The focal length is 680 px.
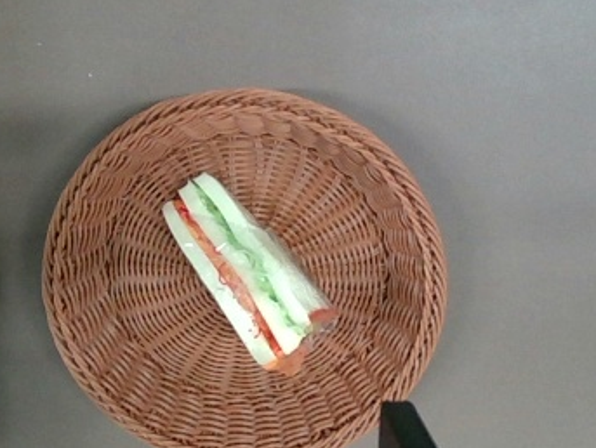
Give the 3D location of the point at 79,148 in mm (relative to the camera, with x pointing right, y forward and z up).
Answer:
(-170, 516, 59)

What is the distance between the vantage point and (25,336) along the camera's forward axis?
1.836 ft

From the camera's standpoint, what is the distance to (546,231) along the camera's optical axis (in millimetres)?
538

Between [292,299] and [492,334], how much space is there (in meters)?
0.214

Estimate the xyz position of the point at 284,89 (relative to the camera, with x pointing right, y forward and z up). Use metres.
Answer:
(-0.011, 0.504, 0.102)

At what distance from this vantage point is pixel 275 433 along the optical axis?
54.2 cm

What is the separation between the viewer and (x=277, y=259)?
0.449 meters

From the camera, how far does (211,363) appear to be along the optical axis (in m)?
0.552

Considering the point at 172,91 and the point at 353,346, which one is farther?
the point at 353,346

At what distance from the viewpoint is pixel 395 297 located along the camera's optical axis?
20.73 inches

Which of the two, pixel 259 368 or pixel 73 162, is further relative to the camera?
pixel 259 368

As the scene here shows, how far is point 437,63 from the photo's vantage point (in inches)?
19.69

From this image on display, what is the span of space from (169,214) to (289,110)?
117 mm

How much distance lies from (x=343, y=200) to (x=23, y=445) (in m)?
0.354

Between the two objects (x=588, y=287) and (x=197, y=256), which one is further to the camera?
(x=588, y=287)

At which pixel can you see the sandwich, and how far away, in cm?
(244, 270), 44.6 cm

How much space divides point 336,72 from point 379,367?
0.750 ft

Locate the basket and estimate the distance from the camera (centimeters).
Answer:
(131,332), 54.4 centimeters

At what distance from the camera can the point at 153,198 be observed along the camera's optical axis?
510 millimetres
